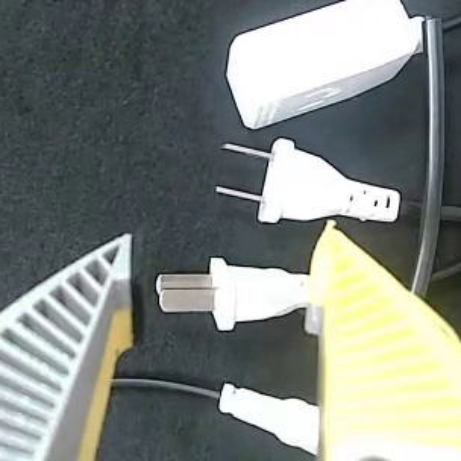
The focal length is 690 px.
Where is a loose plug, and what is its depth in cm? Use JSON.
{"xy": [311, 188], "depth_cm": 19.3}
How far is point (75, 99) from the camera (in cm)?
21.1
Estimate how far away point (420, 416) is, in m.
0.084
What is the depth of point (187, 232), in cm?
20.1
